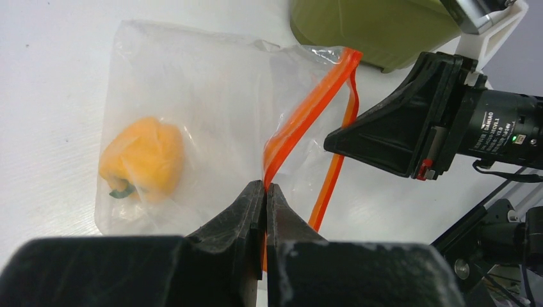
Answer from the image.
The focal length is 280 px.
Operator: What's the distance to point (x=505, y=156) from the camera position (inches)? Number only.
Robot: 8.5
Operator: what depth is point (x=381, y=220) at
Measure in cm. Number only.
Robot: 41.9
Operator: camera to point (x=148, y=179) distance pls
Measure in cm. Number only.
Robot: 30.0
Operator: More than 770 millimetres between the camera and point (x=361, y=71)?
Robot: no
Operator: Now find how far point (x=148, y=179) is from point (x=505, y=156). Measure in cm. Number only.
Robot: 33.1
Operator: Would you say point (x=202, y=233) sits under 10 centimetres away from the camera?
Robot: yes
